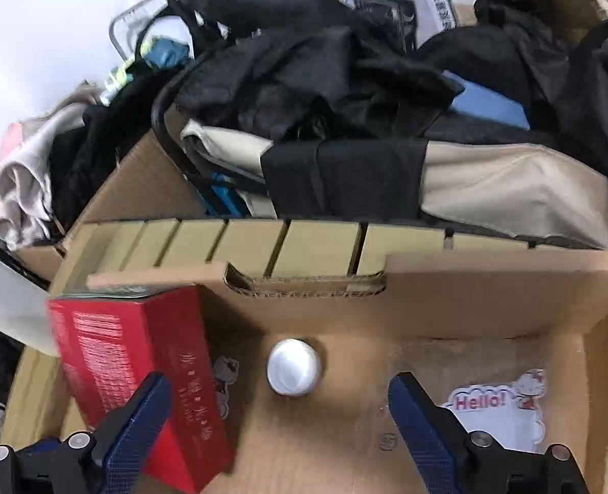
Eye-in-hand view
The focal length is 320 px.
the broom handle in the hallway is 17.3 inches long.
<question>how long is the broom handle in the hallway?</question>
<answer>the broom handle is 17.3 inches long.</answer>
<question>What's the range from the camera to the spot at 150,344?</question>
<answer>~112 millimeters</answer>
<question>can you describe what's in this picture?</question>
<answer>a gripper is reaching over an open cardboard box that holds a small round white object and a red box, with piles of dark clothes and bags behind it.</answer>
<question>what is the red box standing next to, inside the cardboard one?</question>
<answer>a small round white object</answer>
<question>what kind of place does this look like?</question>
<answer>a cluttered storage area</answer>
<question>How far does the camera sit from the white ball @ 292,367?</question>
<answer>~159 millimeters</answer>
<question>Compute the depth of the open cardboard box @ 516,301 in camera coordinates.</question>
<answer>~109 millimeters</answer>
